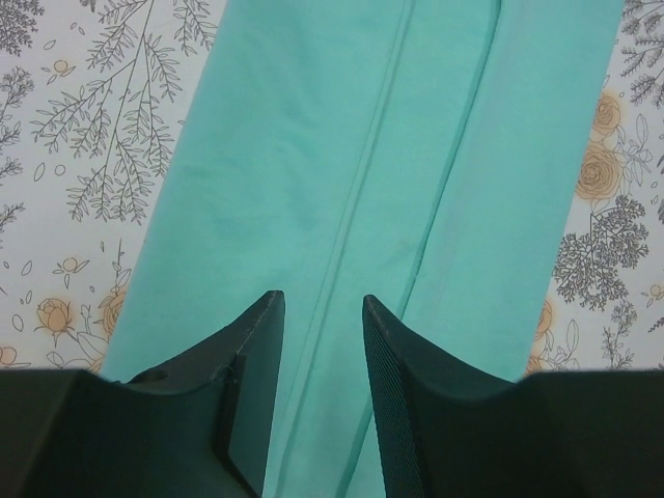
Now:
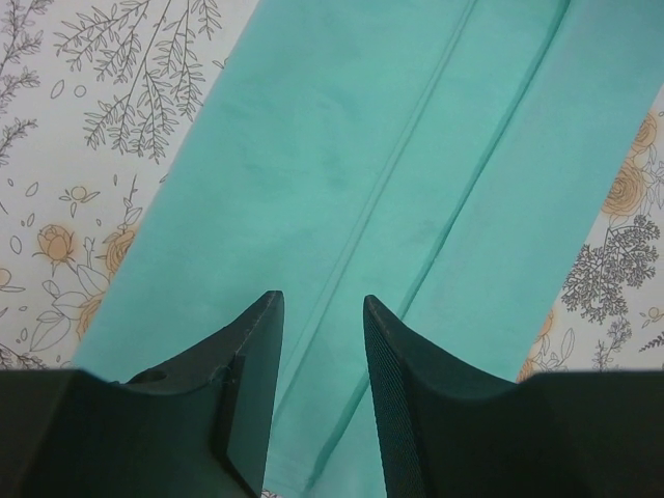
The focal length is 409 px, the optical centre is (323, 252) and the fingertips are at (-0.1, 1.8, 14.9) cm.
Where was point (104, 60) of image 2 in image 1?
[78, 138]
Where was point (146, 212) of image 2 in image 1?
[134, 272]
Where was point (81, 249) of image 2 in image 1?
[79, 317]
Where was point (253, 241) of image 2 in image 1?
[237, 288]
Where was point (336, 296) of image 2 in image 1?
[325, 330]
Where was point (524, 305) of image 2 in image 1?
[519, 304]
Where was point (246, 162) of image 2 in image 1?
[216, 217]
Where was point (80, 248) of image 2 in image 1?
[78, 316]
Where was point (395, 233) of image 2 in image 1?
[373, 259]
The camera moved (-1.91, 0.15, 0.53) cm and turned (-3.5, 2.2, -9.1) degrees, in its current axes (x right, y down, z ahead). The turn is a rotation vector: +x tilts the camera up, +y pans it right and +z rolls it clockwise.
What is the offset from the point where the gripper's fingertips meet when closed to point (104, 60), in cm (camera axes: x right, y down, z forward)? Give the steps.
In image 1: (78, 138)
Lens distortion: small
With the camera's turn undone = (78, 138) rotated by (3.5, -2.2, 9.1) degrees = (75, 67)
Parallax in x = 75 - 104 = -29 px
Pixels from centre = 75 - 323 = -248 px
Depth = (focal length * move right - pixels from centre * move ahead) / parallax = (409 * (-1.91) - (-248) * 0.53) / (-29) = (-781.19 - (-131.44)) / (-29) = -649.75 / (-29) = 22.4 cm
Right of the camera: about -12.2 cm
Down from the camera: about -10.7 cm
From the fingertips = (right, down, depth) - fingertips = (-12.2, -10.7, 22.4) - (-0.1, 1.8, 14.9) = (-12.1, -12.5, 7.5) cm
Between the fingers? no
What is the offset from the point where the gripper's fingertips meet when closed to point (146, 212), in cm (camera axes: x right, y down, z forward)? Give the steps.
In image 1: (134, 272)
Lens distortion: small
With the camera's turn undone = (134, 272) rotated by (3.5, -2.2, 9.1) degrees = (116, 215)
Parallax in x = 116 - 146 = -30 px
Pixels from centre = 116 - 323 = -207 px
Depth = (focal length * move right - pixels from centre * move ahead) / parallax = (409 * (-1.91) - (-207) * 0.53) / (-30) = (-781.19 - (-109.71)) / (-30) = -671.48 / (-30) = 22.4 cm
Right of the camera = (x - centre x) * depth / focal length = (146 - 323) * 22.4 / 409 = -9.7 cm
Down from the camera = (y - centre y) * depth / focal length = (212 - 252) * 22.4 / 409 = -2.2 cm
From the fingertips = (right, down, depth) - fingertips = (-9.7, -2.2, 22.4) - (-0.1, 1.8, 14.9) = (-9.6, -4.0, 7.5) cm
Between the fingers? no
